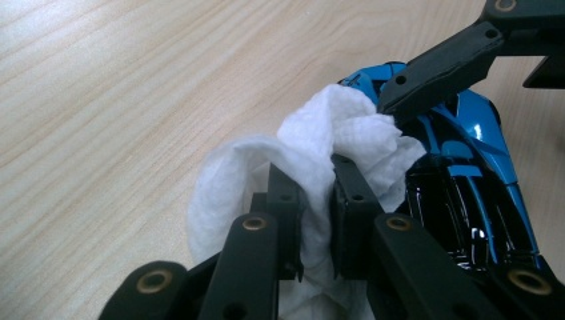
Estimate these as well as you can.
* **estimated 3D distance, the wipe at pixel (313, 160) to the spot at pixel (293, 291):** 4.0 cm.
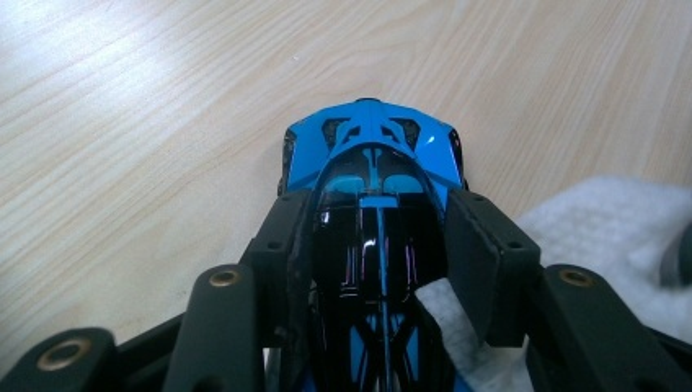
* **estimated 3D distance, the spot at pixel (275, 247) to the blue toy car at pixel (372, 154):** 5.6 cm.
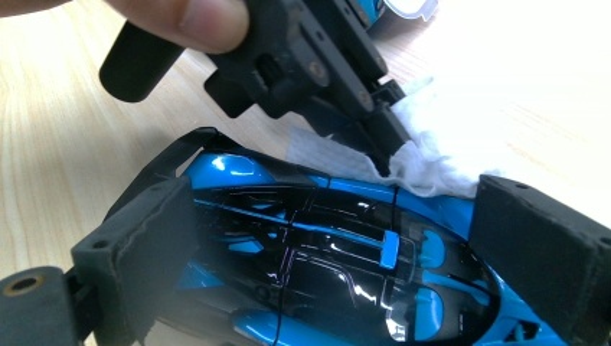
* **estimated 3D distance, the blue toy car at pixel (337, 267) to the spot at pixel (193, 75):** 17.8 cm.
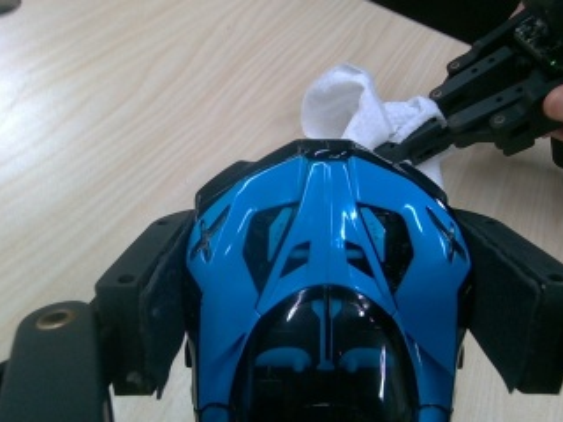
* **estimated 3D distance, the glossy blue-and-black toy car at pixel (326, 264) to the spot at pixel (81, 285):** 15.3 cm.
